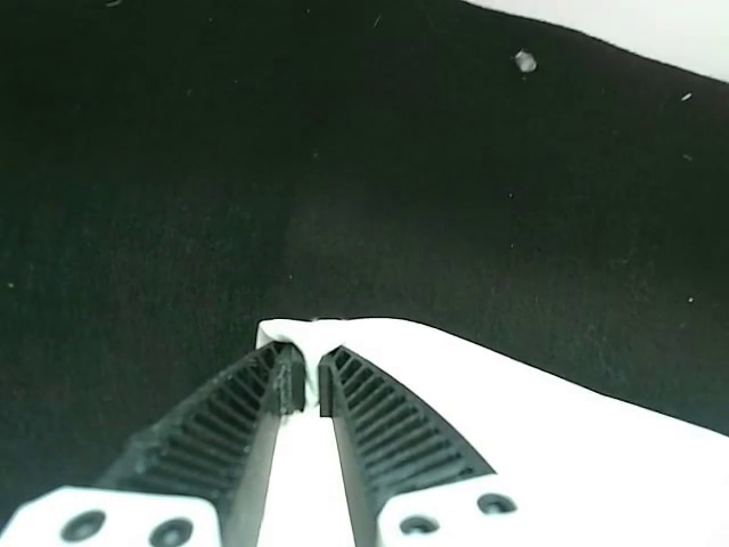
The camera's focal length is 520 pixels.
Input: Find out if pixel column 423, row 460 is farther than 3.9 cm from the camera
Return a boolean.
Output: true
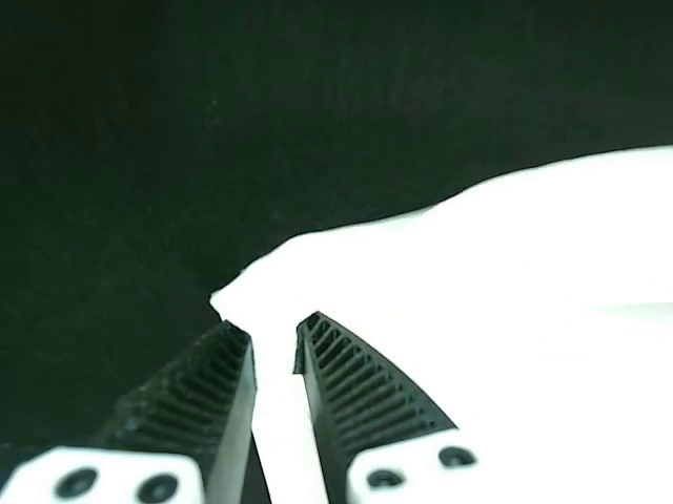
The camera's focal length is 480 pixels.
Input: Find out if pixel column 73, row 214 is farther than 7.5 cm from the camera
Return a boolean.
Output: true
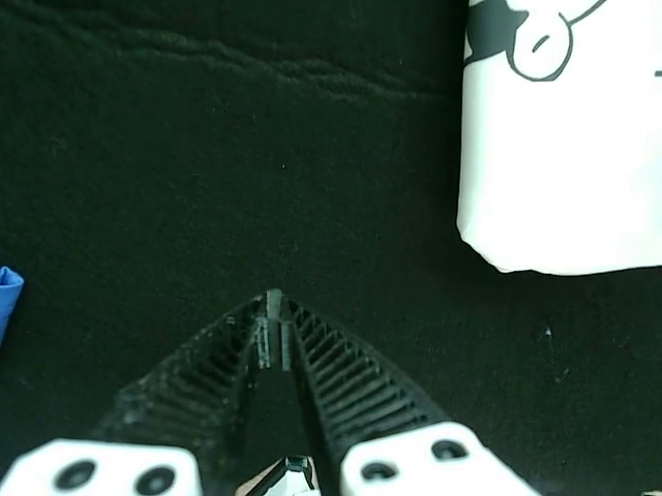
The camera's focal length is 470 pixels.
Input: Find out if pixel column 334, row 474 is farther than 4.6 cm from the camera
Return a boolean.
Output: true
